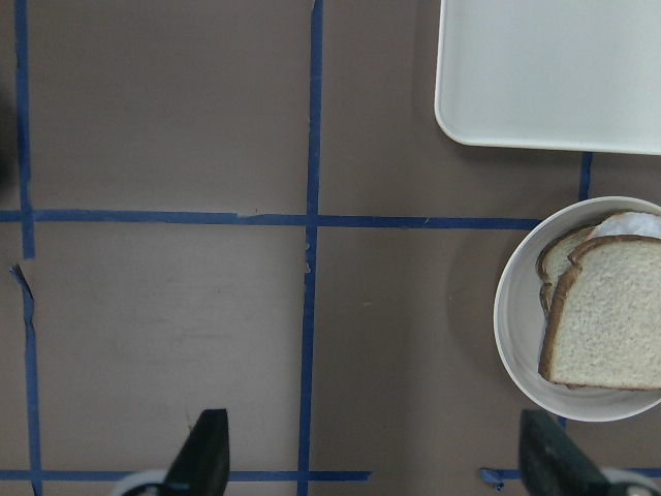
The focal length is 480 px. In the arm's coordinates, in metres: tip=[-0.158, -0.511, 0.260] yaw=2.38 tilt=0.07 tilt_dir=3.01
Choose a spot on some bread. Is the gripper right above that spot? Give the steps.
Bread: at (602, 340)
Going straight down, the gripper lands at: (333, 293)
Gap right in the picture ~ 0.230 m
Gap up in the picture ~ -0.044 m
Picture right, in the arm's axes = (cos(yaw), sin(yaw)) = (cos(2.38), sin(2.38)) = (-0.724, 0.690)
Picture up, in the arm's axes = (-sin(yaw), cos(yaw)) = (-0.690, -0.724)
Move = gap right * picture right + gap up * picture up = 0.230 * (-0.724, 0.690) + (-0.044) * (-0.690, -0.724) = (-0.136, 0.191) m
New position = tip + move = (-0.158, -0.511) + (-0.136, 0.191) = (-0.294, -0.320) m
Distance to move = sqrt((-0.136)**2 + 0.191**2) = 0.234 m
Lined up (within 0.02 m)? 0.234 >= 0.02, so no
